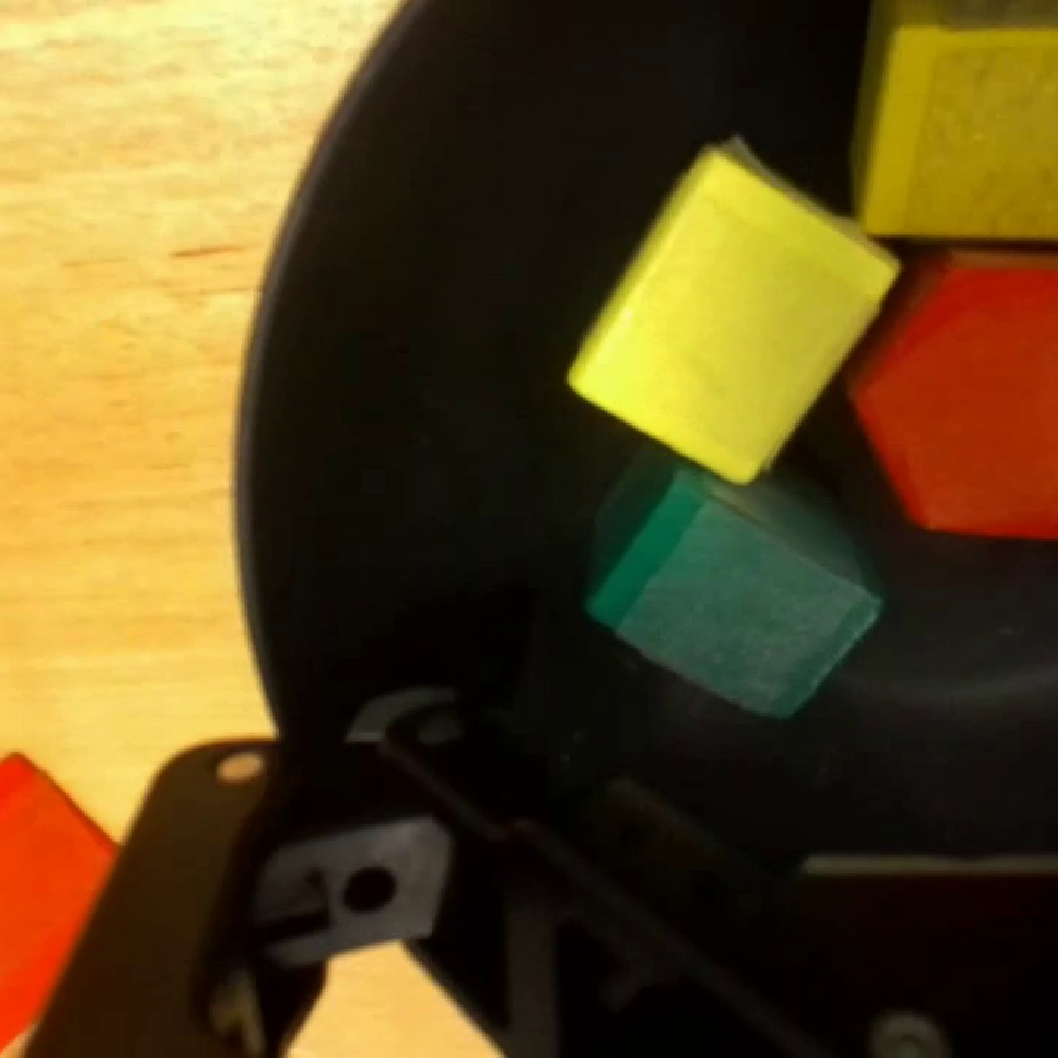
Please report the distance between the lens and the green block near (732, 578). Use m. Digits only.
0.14
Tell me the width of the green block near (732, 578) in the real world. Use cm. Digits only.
4
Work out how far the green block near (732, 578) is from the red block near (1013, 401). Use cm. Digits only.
4
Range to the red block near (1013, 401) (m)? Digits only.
0.14
